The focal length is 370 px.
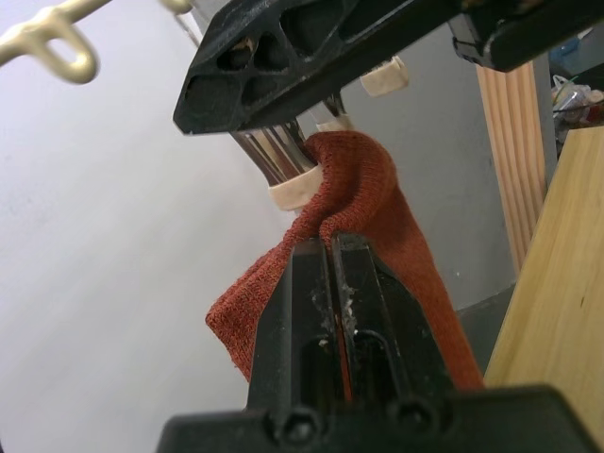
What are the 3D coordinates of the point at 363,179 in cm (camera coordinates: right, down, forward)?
(1.8, -1.4, 11.8)

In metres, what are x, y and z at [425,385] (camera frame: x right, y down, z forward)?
(0.020, 0.026, 0.061)

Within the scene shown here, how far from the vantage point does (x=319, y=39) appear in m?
0.07

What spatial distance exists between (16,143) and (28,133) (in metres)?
0.03

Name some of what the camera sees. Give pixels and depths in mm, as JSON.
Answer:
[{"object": "rust red sock", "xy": [363, 202], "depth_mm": 113}]

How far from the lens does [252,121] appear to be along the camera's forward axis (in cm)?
8.0

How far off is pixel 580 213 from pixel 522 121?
3.89 inches

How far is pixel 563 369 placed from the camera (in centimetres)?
22.8

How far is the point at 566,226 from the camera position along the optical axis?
317 millimetres

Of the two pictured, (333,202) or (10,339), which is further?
(10,339)

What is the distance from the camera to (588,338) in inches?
9.37

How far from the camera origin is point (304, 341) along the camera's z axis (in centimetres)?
6.5

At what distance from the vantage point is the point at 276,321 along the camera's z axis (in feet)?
0.24

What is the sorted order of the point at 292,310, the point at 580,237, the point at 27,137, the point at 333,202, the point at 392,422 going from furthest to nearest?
the point at 27,137, the point at 580,237, the point at 333,202, the point at 292,310, the point at 392,422

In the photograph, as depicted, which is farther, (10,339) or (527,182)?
(10,339)

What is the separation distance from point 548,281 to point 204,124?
0.29 meters

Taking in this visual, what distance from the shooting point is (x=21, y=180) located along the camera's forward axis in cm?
65.7
